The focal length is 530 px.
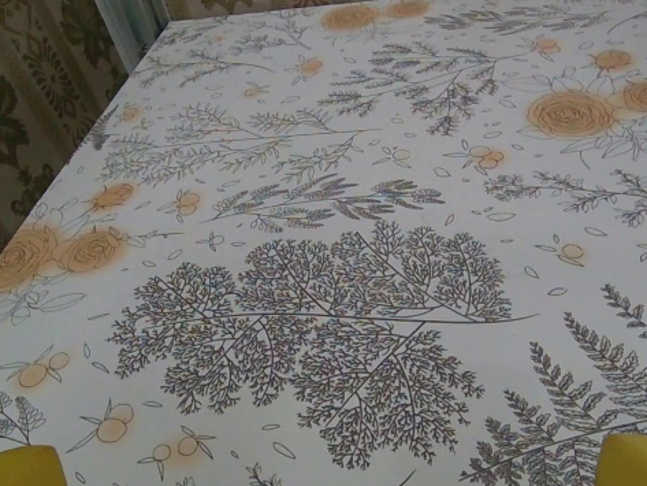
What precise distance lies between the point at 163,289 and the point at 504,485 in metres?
0.151

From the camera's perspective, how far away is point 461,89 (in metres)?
0.296

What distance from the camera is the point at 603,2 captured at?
338 millimetres

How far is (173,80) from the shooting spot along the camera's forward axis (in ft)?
1.181

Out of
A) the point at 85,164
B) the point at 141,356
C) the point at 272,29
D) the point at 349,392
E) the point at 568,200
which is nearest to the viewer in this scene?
the point at 349,392

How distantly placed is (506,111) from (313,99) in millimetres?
107

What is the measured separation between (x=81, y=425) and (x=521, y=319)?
0.162m

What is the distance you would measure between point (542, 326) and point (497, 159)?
95 millimetres

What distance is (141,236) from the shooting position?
0.830 ft

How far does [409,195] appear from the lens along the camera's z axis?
24.3cm

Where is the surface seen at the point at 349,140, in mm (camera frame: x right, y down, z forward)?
(13, -53, 280)

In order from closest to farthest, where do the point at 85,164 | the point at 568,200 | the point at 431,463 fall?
the point at 431,463
the point at 568,200
the point at 85,164

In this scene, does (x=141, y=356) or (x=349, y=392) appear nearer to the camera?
(x=349, y=392)

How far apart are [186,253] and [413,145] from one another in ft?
0.402

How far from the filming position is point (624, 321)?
0.182m

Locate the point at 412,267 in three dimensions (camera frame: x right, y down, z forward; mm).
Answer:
(35, 10, 213)

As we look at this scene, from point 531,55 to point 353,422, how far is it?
0.241 m

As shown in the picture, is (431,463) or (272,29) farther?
(272,29)

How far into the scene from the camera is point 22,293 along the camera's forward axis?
0.239m

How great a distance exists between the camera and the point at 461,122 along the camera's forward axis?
275mm

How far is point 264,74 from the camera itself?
34.4 cm

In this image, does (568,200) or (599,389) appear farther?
(568,200)

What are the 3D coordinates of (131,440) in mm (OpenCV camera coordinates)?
(-66, 68, 179)
